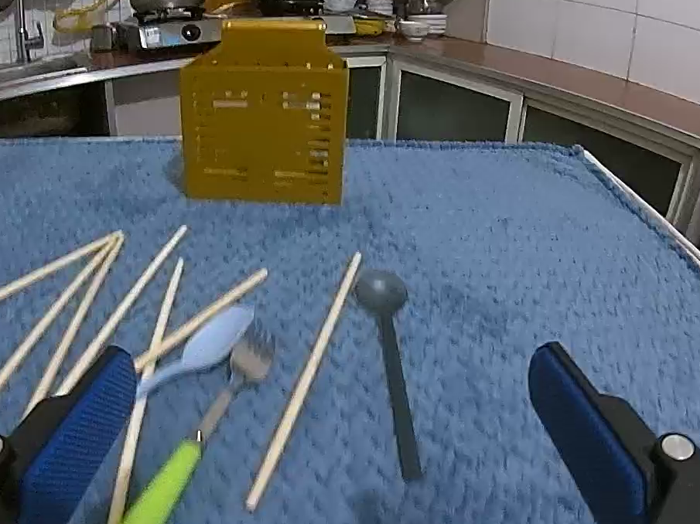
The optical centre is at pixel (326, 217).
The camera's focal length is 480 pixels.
Question: Tell me the coordinates of the green handle in the camera's frame of reference, where the axes are x right, y down, z forward, in mm.
Answer: [-70, 123, 181]

